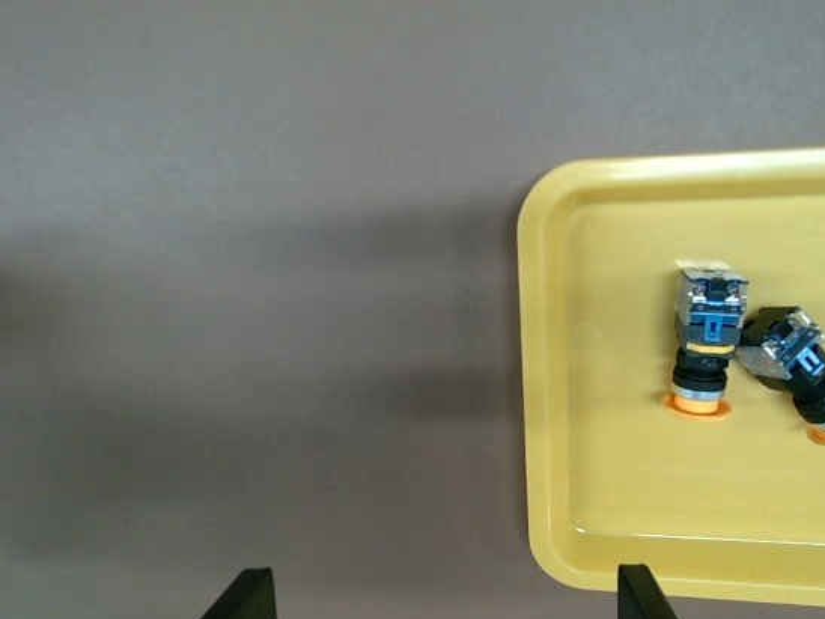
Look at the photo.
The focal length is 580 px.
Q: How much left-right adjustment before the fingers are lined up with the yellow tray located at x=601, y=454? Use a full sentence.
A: Taken left-right from the claw, the yellow tray is located 8.7 centimetres to the right.
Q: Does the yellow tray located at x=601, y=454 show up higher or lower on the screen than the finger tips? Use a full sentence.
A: The yellow tray located at x=601, y=454 is higher in the picture.
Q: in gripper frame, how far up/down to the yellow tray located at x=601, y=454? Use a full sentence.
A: The up/down move of the end effector in its own frame that lines it up with the yellow tray located at x=601, y=454 is 2.2 centimetres down.
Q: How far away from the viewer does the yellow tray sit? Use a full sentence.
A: The depth of the yellow tray is 37.2 centimetres.
